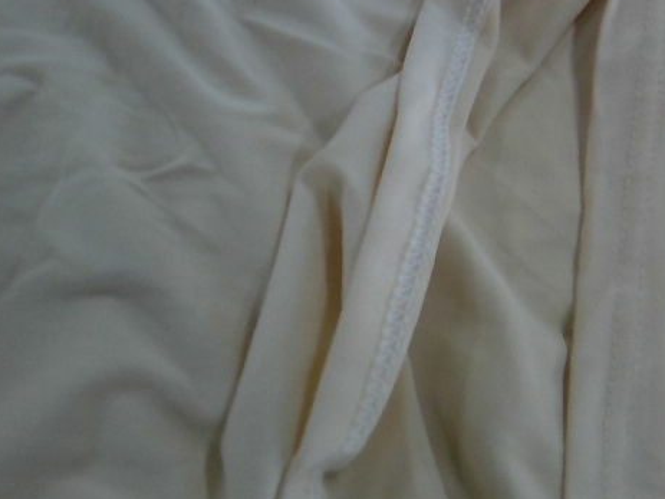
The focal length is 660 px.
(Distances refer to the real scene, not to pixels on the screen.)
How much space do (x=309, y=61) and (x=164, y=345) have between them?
0.100 meters

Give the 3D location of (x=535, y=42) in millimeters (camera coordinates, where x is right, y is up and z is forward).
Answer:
(72, 73, 229)

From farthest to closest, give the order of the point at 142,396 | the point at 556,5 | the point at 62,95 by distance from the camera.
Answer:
1. the point at 556,5
2. the point at 62,95
3. the point at 142,396

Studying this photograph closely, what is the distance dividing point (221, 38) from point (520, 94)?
101 mm

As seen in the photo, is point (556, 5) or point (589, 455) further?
point (556, 5)

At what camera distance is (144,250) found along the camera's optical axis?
0.649ft

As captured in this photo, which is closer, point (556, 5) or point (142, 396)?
point (142, 396)

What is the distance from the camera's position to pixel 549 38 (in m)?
0.229

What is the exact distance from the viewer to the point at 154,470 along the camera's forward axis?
173 mm

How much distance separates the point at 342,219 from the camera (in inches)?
7.63

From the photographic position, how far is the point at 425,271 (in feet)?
0.595

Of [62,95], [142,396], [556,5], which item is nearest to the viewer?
[142,396]

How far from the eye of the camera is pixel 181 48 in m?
0.212

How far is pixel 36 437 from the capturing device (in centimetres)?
17.6

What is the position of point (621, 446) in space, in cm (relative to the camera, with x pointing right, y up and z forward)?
(8.3, -5.7, 18.7)

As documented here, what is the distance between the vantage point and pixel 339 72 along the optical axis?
0.707ft

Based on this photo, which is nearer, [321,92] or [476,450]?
[476,450]

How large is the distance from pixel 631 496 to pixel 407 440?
66mm

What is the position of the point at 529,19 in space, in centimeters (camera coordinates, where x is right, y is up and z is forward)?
(7.0, 8.2, 23.1)

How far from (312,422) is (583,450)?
7.8 centimetres

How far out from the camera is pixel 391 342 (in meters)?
0.176

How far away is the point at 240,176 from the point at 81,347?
66 mm

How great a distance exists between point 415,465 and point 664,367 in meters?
0.080
